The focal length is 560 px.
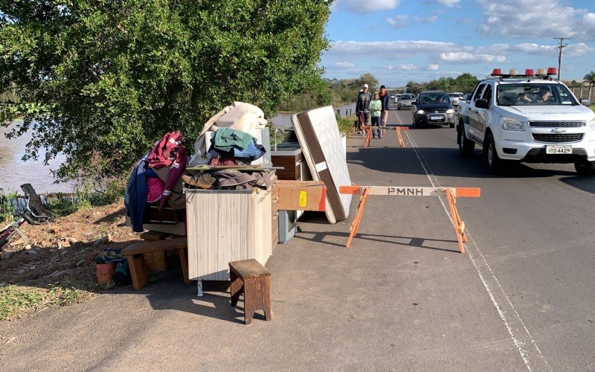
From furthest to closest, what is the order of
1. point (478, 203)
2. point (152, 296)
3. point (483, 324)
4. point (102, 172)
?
point (102, 172) > point (478, 203) > point (152, 296) > point (483, 324)

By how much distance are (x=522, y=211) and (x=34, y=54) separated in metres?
8.38

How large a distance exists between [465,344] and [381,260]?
2261 mm

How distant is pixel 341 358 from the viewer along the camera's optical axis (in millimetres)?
4219

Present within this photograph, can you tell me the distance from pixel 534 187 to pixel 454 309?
6680 millimetres

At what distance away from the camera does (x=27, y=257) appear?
8.61m

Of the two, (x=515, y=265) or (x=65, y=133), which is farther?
(x=65, y=133)

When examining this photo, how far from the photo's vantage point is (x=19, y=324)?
5.32 m

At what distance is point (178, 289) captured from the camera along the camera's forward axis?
5906mm

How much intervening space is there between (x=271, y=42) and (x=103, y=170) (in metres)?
4.59

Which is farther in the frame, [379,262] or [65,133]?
[65,133]

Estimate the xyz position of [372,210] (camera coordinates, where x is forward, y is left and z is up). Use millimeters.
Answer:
(9406, -1255, -406)

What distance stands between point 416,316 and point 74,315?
126 inches

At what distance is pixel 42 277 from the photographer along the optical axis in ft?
23.0

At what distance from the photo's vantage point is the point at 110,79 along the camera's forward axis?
9.14 metres

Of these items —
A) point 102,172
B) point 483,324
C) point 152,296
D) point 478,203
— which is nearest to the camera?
point 483,324

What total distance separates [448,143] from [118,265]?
51.7ft

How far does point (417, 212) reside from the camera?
9.10 meters

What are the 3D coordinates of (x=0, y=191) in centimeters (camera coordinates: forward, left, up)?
(1900, 1008, -19)

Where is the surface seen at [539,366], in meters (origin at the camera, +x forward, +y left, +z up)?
(4.05, -1.75, -1.30)

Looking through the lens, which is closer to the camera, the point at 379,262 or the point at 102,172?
the point at 379,262

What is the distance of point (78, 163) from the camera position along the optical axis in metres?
11.2

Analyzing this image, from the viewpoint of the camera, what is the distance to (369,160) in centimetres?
1578
